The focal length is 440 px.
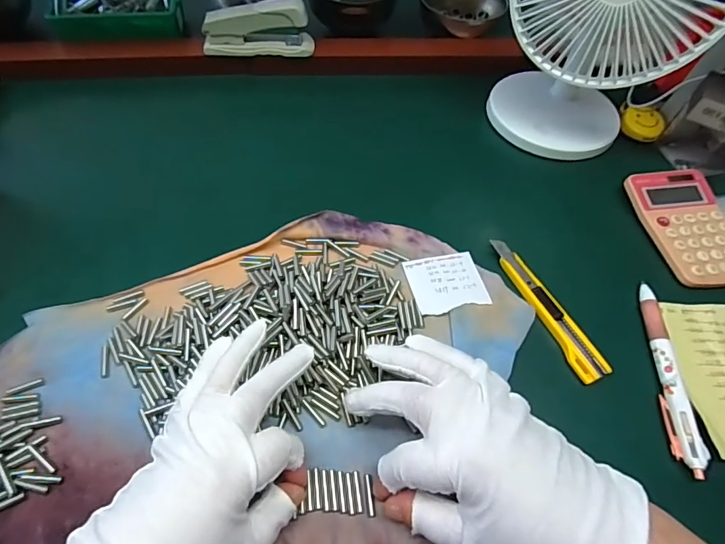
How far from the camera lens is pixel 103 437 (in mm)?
280

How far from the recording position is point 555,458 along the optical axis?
9.30 inches

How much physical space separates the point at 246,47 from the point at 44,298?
336 millimetres

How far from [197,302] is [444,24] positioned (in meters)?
0.46

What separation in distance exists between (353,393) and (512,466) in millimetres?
97

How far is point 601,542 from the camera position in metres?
0.22

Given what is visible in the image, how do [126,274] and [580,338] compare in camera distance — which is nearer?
[580,338]

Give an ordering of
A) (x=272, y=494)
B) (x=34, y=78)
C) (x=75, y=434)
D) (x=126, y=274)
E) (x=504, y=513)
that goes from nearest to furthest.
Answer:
(x=504, y=513) → (x=272, y=494) → (x=75, y=434) → (x=126, y=274) → (x=34, y=78)

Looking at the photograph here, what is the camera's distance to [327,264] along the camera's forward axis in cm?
36.5

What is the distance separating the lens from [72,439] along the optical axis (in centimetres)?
27.8

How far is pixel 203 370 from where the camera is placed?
0.27m

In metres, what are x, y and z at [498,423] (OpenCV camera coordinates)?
(0.070, 0.079, 0.239)

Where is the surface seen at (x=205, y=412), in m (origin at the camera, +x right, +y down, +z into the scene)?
(-0.090, 0.079, 0.244)

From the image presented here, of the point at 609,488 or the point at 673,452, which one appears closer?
the point at 609,488

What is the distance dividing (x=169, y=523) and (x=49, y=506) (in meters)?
0.11

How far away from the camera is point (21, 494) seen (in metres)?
0.26

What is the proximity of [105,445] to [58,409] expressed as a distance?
0.04m

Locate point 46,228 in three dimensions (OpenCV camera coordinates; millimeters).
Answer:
(-300, -41, 387)

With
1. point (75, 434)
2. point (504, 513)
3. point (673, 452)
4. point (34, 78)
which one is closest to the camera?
point (504, 513)

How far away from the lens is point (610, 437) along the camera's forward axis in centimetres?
33.7

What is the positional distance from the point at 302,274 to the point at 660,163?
396 millimetres

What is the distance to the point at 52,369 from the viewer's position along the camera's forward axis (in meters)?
0.30
